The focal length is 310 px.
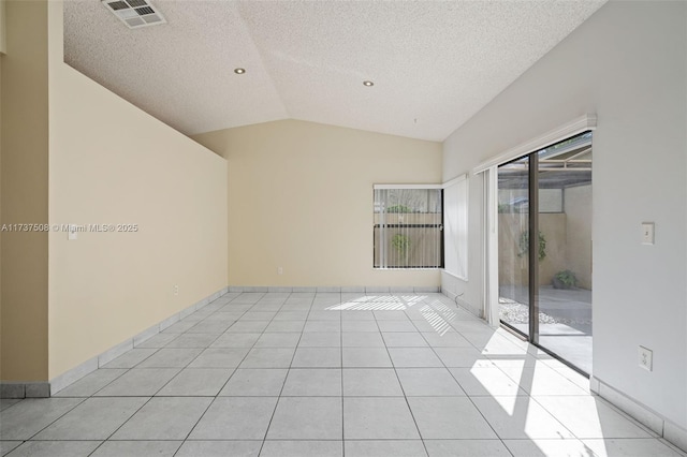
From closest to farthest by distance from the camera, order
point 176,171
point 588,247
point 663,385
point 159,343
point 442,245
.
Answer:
point 663,385, point 588,247, point 159,343, point 176,171, point 442,245

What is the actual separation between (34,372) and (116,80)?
319 centimetres

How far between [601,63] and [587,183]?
0.93m

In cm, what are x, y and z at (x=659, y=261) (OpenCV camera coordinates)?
(185, 19, 183)

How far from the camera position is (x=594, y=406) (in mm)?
2146

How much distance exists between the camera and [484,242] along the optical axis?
13.3 feet

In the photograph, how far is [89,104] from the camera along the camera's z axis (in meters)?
2.61

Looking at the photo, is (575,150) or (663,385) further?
(575,150)

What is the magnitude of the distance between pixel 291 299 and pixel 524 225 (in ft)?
11.9

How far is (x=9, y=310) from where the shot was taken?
222 centimetres

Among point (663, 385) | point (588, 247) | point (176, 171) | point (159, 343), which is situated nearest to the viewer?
point (663, 385)

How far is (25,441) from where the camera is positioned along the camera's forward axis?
5.82 ft

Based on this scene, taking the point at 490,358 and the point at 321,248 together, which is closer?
the point at 490,358

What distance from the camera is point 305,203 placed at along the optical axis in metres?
5.82

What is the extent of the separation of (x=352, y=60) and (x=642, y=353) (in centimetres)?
353

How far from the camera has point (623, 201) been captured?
6.77 ft

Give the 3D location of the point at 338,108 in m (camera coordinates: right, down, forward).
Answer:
(-0.08, -1.91, 5.00)

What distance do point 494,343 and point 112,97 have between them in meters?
4.47

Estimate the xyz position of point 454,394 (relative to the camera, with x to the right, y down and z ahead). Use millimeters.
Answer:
(816, 1218, 2297)

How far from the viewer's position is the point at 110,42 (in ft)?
10.1

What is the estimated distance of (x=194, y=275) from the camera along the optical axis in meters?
4.54

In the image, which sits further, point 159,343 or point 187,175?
point 187,175

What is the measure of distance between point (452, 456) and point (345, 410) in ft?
2.32
